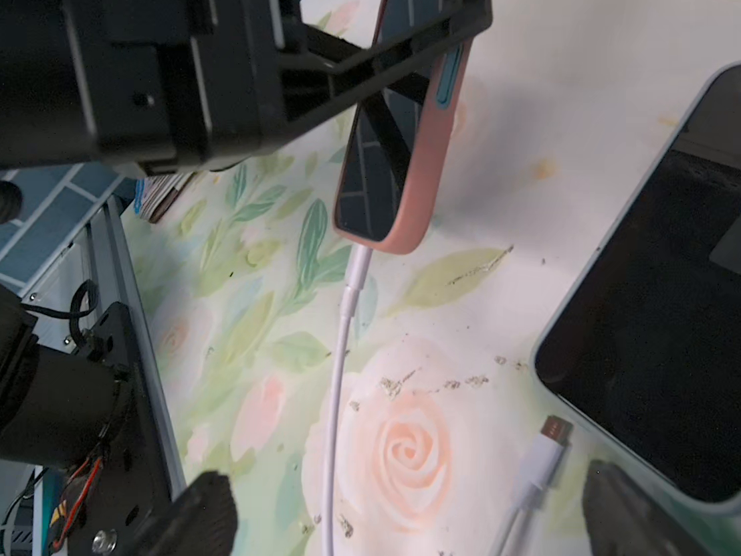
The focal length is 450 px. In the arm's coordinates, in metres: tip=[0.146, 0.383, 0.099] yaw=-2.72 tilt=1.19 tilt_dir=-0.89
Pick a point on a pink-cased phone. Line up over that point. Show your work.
Pink-cased phone: pixel (446, 71)
Spot straight below the gripper: (534, 529)
Error right in the image ~ 0.020 m, after correcting for the viewing angle (in raw pixels, the point is left of the landing spot)
Error up in the image ~ 0.114 m
Image right, in the arm's axes = (cos(yaw), sin(yaw)) = (cos(-2.72), sin(-2.72)) = (-0.912, -0.409)
Image up, in the arm's axes = (-sin(yaw), cos(yaw)) = (0.409, -0.912)
Move = error right * image right + error up * image up = 0.020 * (-0.912, -0.409) + 0.114 * (0.409, -0.912) = (0.028, -0.112) m
New position = tip + move = (0.146, 0.383) + (0.028, -0.112) = (0.174, 0.271) m
Length of the move = sqrt(0.028**2 + (-0.112)**2) = 0.115 m
Lined up to begin with (within 0.02 m)? 0.115 >= 0.02, so no
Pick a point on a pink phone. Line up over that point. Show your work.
Pink phone: pixel (401, 130)
Spot straight below the gripper: (534, 529)
Error right in the image ~ -0.002 m
Error up in the image ~ 0.108 m
Image right, in the arm's axes = (cos(yaw), sin(yaw)) = (cos(-2.72), sin(-2.72)) = (-0.912, -0.409)
Image up, in the arm's axes = (-sin(yaw), cos(yaw)) = (0.409, -0.912)
Move = error right * image right + error up * image up = -0.002 * (-0.912, -0.409) + 0.108 * (0.409, -0.912) = (0.046, -0.098) m
New position = tip + move = (0.146, 0.383) + (0.046, -0.098) = (0.192, 0.285) m
Length of the move = sqrt(0.046**2 + (-0.098)**2) = 0.108 m
Lined up to begin with (within 0.02 m)? 0.108 >= 0.02, so no
